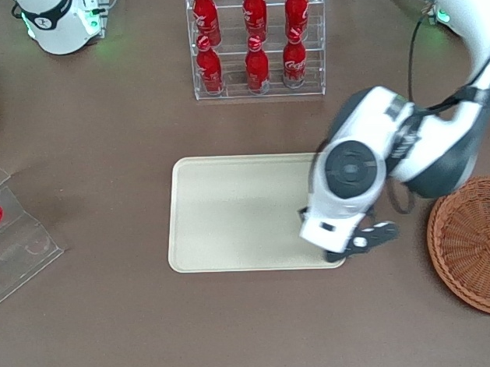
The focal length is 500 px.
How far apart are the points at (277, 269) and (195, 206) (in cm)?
23.3
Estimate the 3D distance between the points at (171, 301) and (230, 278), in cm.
13.0
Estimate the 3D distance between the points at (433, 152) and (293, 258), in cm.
51.6
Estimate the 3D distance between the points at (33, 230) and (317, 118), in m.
0.699
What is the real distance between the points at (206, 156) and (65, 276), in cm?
40.5
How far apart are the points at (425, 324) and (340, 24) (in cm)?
75.5
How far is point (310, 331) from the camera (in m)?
1.022
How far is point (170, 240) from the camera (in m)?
1.101
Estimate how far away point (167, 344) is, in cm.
102.1
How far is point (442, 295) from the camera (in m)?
1.033
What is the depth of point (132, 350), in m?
1.020
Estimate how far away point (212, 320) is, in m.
1.037
